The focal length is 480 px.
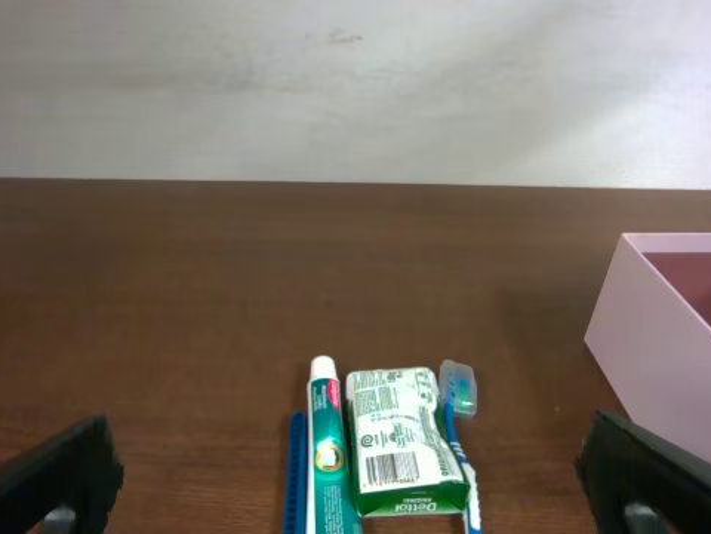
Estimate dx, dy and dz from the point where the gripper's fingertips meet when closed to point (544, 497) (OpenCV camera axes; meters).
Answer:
(0.105, 0.092, 0.166)

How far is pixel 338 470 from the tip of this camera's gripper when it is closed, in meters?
0.175

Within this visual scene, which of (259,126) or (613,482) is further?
(259,126)

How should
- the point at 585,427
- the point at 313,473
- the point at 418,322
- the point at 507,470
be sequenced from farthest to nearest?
the point at 418,322
the point at 585,427
the point at 507,470
the point at 313,473

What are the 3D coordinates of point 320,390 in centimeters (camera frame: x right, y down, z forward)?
(-2.1, 7.6, 29.6)

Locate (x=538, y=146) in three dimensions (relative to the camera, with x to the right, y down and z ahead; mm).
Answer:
(225, -148, 591)

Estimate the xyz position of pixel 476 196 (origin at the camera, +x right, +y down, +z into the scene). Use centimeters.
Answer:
(14.8, -8.6, 59.2)

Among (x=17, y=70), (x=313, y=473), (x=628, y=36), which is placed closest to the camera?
(x=313, y=473)

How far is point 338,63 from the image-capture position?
54.7cm

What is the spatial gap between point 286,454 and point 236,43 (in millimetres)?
453

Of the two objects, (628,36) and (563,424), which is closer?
(563,424)

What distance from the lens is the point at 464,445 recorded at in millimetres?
289

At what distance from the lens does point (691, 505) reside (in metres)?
0.066

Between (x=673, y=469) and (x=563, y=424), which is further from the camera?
(x=563, y=424)

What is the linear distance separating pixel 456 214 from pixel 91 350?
0.389 m

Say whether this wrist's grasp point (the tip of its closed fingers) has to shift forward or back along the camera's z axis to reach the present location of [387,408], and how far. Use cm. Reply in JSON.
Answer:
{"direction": "forward", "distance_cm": 17.5}

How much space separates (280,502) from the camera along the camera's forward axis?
0.258 meters

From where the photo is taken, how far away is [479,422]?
305 millimetres

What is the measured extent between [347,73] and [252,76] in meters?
0.110

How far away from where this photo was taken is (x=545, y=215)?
0.550 m

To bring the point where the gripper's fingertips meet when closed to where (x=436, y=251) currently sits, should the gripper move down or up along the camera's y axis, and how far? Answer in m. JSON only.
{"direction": "up", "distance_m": 0.049}

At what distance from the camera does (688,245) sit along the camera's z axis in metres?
0.312

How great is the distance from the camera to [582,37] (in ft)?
1.718

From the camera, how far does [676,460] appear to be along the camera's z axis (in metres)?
0.071

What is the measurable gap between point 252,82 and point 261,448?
0.430 meters

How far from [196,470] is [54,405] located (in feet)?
0.382

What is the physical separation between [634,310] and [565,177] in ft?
1.149
